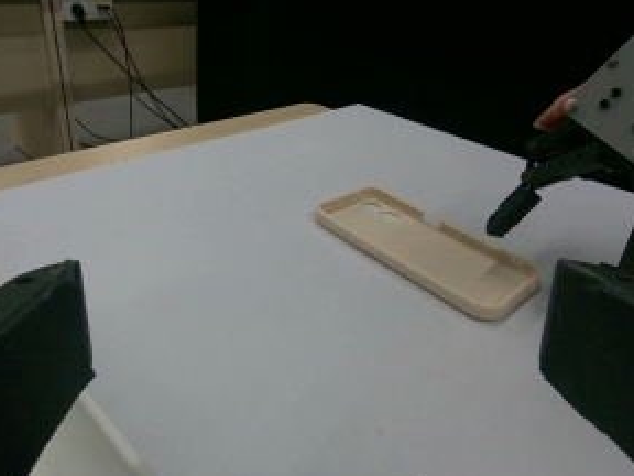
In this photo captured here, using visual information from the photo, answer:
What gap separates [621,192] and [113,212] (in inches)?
20.25

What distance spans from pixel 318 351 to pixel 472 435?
0.09 metres

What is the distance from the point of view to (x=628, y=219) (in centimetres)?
48.3

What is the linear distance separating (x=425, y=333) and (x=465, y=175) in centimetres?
28.2

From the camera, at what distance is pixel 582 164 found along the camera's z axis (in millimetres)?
314

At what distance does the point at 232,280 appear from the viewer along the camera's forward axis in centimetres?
31.9

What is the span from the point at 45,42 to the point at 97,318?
1519 millimetres

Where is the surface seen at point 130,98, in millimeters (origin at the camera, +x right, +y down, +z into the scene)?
(-739, -556, 1841)

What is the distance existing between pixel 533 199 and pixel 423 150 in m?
0.25

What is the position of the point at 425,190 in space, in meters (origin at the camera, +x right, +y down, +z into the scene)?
(0.108, -0.047, 0.490)

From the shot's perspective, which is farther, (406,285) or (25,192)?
(25,192)

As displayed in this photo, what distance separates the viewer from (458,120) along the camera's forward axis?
112.0cm

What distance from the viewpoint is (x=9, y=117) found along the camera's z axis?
1.96m

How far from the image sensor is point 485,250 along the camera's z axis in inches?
15.37

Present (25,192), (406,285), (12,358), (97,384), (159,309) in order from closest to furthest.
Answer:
(12,358), (97,384), (159,309), (406,285), (25,192)

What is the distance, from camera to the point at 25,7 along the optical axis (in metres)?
1.35

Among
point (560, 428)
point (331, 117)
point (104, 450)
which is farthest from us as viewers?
point (331, 117)

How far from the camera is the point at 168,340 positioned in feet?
0.86

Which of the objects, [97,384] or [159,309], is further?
[159,309]

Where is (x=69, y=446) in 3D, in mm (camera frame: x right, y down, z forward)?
(-79, 67, 145)

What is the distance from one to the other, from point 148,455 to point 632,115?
0.917 feet

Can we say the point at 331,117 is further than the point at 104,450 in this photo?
Yes

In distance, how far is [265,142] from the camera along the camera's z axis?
0.55 metres
